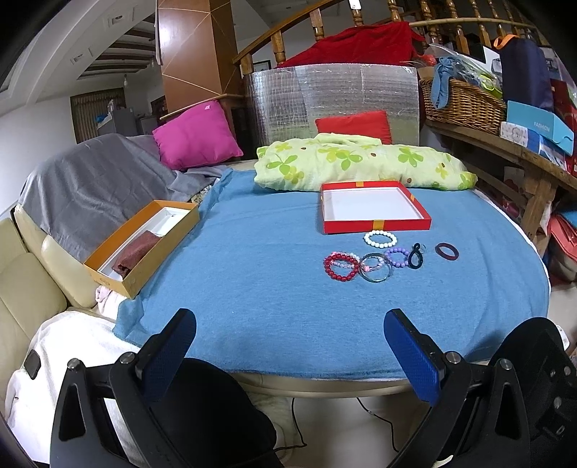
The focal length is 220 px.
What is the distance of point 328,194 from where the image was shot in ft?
2.209

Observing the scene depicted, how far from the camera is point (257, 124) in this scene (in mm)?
1180

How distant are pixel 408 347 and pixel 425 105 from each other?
1.238 m

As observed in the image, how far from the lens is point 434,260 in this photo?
14.60 inches

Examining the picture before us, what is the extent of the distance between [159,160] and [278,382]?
102.8cm

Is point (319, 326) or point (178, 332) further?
point (319, 326)

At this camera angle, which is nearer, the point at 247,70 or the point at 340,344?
the point at 340,344

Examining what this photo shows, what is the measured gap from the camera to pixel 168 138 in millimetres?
875

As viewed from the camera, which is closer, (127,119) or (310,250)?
(310,250)

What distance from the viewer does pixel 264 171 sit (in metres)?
0.720

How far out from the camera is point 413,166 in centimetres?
61.5

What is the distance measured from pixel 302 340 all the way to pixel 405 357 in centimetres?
25.7

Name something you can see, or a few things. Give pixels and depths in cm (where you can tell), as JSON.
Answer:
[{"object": "orange box", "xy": [142, 270], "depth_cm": 44.4}, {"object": "shallow red tray", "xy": [375, 226], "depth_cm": 46.5}, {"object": "clear bangle", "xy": [376, 272]}, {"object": "maroon ring", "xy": [446, 251]}, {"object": "green floral pillow", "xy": [360, 166], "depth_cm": 65.3}, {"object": "blue tablecloth", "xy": [252, 288], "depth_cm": 40.2}]

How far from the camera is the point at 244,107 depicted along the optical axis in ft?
3.694

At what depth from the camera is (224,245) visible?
1.715 ft

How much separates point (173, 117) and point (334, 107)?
3.051ft

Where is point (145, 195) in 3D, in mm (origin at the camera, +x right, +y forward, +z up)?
(-538, 695, 195)

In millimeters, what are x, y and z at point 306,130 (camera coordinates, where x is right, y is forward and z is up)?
(108, 1188, 695)
